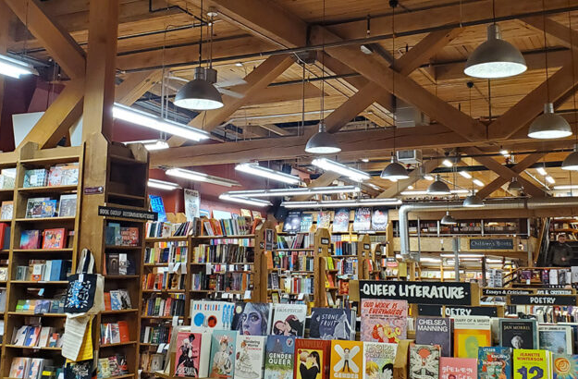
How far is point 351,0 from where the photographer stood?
7.85 m

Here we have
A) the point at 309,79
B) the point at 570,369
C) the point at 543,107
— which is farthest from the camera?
the point at 309,79

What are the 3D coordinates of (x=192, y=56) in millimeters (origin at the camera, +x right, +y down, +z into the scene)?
(-1442, -1993, 9614)

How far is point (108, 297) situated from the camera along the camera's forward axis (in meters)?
6.82

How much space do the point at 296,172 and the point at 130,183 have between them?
13612mm

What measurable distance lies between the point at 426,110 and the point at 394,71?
69 centimetres

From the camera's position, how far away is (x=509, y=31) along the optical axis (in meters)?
8.66

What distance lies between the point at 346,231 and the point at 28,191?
14.7 m

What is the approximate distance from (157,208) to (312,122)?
168 inches

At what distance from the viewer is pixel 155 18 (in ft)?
27.7

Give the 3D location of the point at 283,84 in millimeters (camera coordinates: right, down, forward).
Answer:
(-99, -1899, 11567)

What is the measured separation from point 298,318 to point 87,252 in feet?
10.4

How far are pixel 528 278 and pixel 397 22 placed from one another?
7.74 meters

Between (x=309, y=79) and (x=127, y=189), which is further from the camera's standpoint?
(x=309, y=79)

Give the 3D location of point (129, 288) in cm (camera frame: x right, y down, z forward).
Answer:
(-179, 111, 718)

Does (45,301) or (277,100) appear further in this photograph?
(277,100)

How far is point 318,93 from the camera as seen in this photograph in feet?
38.0

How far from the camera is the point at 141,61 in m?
10.0

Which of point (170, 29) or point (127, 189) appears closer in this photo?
point (127, 189)

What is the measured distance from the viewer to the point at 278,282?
12.5m

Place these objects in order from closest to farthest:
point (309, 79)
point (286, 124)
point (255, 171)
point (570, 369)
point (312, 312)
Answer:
point (570, 369) < point (312, 312) < point (309, 79) < point (255, 171) < point (286, 124)

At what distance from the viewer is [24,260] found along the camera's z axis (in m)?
7.32

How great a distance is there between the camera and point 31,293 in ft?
24.0
